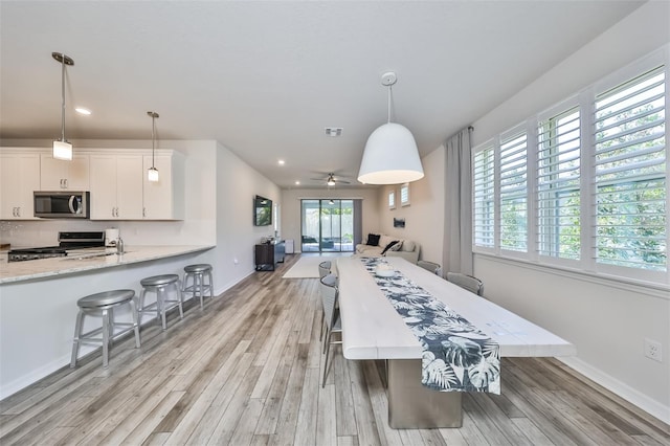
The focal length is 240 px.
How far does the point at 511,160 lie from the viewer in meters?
2.61

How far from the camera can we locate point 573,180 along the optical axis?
198 centimetres

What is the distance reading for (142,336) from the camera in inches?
103

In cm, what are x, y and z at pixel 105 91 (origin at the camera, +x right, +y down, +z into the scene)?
(-237, -135, 243)

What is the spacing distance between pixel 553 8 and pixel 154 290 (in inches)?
177

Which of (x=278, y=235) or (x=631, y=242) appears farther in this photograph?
(x=278, y=235)

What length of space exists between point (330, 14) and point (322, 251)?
8.37 metres

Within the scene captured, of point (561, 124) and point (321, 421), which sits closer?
point (321, 421)

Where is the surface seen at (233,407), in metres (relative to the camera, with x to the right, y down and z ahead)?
(-0.69, 1.25, 1.60)

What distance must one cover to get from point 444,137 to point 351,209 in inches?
227

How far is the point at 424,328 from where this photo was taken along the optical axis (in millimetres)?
1183

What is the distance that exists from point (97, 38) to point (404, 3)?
2200 millimetres

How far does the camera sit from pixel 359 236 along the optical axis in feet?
30.6

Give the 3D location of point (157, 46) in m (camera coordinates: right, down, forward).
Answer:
(-1.37, -1.36, 1.82)

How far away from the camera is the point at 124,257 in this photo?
2.52m

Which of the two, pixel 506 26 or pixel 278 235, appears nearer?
pixel 506 26

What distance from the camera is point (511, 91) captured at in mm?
2502

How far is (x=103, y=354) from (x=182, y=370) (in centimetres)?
78

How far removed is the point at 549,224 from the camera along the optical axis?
2.21 meters

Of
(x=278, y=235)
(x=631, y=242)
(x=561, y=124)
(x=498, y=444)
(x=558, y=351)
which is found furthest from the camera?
(x=278, y=235)

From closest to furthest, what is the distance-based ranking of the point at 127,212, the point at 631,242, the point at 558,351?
the point at 558,351, the point at 631,242, the point at 127,212

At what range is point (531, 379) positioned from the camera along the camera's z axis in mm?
1885

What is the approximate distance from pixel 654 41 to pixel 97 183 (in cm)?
595
